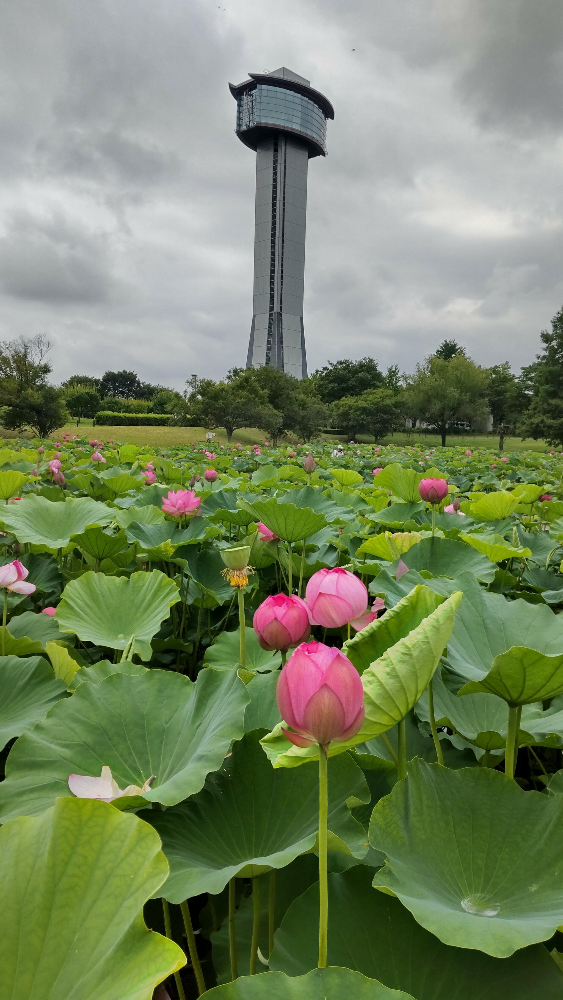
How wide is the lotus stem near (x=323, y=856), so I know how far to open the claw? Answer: 0.9 cm
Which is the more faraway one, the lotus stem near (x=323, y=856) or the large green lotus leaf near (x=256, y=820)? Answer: The large green lotus leaf
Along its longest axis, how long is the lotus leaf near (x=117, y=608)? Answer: 33.9 cm
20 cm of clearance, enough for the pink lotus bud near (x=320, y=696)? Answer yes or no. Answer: Yes
